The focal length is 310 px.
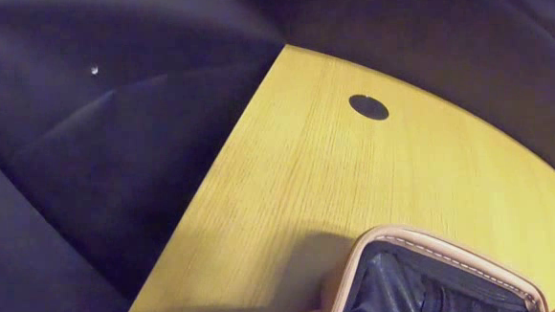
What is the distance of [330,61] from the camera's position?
463mm

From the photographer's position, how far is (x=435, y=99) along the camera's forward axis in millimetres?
449

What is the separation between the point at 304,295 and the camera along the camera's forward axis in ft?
0.713

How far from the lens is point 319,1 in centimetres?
37.7

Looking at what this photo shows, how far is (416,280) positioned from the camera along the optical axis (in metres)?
0.198

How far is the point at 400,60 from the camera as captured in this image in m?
0.422

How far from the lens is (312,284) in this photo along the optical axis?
0.739ft

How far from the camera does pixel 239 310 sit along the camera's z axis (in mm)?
199
